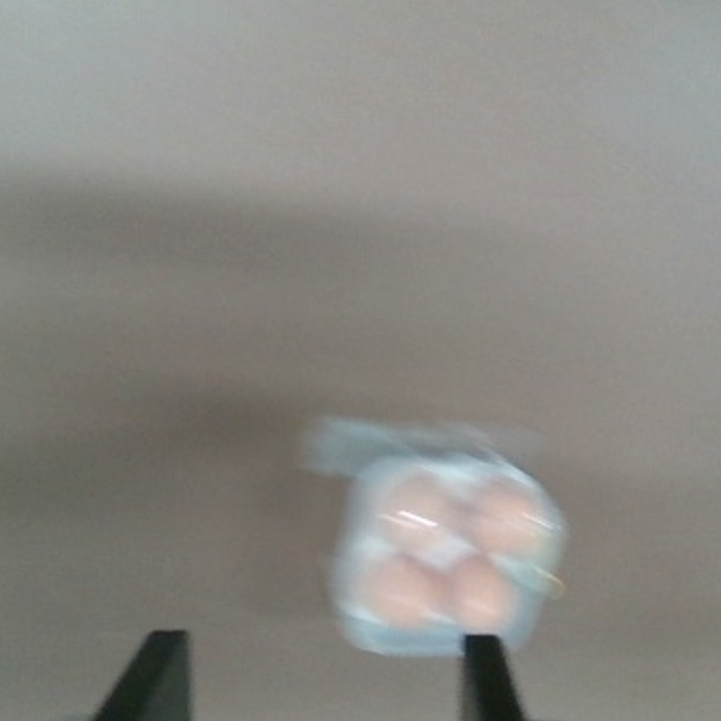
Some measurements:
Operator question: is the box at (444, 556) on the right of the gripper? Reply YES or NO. YES
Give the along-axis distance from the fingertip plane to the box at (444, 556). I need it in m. Approximately 0.290m.
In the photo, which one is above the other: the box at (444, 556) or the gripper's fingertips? The box at (444, 556).
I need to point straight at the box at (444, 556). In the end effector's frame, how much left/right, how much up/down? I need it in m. 0.047m to the right; 0.071m down.
